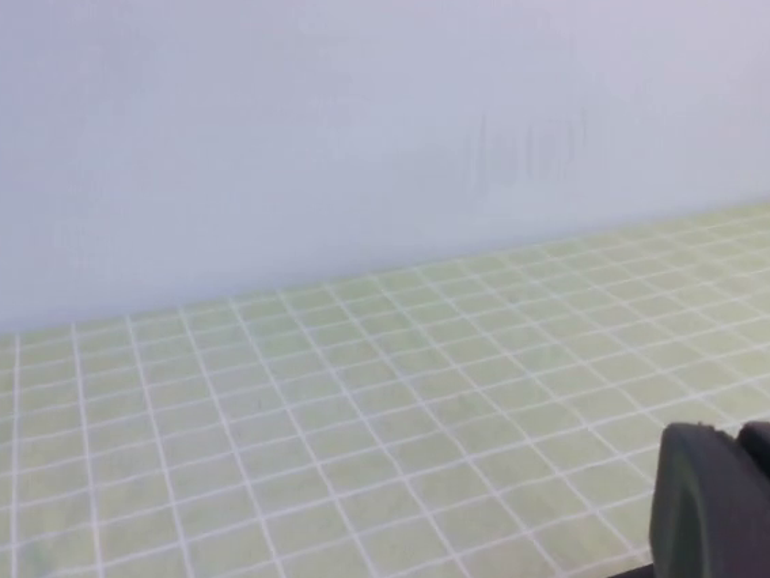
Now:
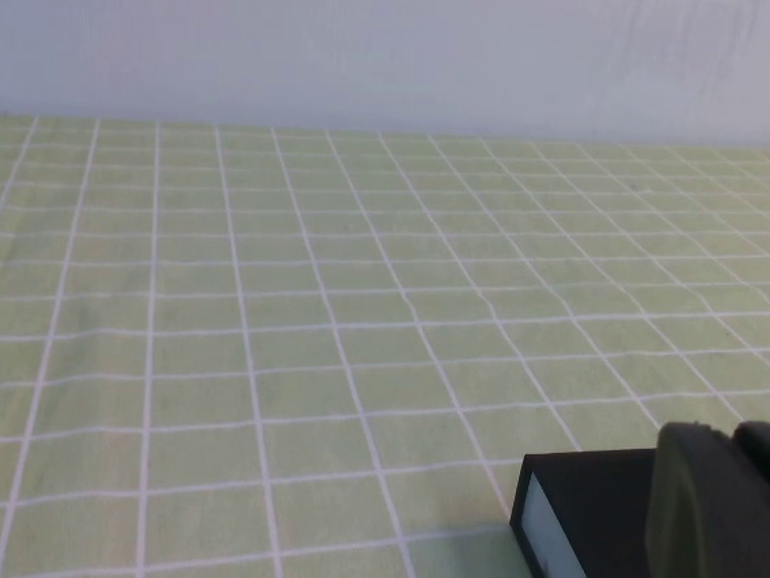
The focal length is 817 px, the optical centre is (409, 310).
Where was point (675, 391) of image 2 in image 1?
[559, 515]
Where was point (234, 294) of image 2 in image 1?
[168, 504]
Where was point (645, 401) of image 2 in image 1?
[535, 534]
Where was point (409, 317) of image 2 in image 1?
[325, 492]
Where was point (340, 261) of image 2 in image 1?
[259, 444]
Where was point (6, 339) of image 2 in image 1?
out of view
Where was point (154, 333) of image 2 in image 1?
[103, 565]
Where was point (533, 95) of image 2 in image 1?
[410, 228]
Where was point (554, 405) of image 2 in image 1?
[459, 556]
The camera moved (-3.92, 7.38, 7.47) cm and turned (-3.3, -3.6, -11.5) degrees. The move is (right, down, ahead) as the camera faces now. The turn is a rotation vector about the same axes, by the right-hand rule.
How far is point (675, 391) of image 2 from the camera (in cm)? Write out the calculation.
In image 1: (559, 515)
Lens distortion: small
Corrected for the turn = (559, 515) rotated by (3.3, 3.6, 11.5) degrees = (571, 499)
Shift in y = 499 - 391 = 108 px
Pixels from centre = 499 - 310 = 189 px
Depth = (focal length * move down - pixels from centre * move ahead) / shift = (817 * 7.38 - 189 * 7.47) / 108 = (6029.46 - 1411.83) / 108 = 4617.63 / 108 = 42.8 cm
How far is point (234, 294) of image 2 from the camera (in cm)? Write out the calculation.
In image 1: (168, 504)
Lens distortion: small
Corrected for the turn = (168, 504) rotated by (3.3, 3.6, 11.5) degrees = (197, 407)
Shift in y = 407 - 294 = 113 px
Pixels from centre = 407 - 310 = 97 px
Depth = (focal length * move down - pixels from centre * move ahead) / shift = (817 * 7.38 - 97 * 7.47) / 113 = (6029.46 - 724.59) / 113 = 5304.87 / 113 = 46.9 cm
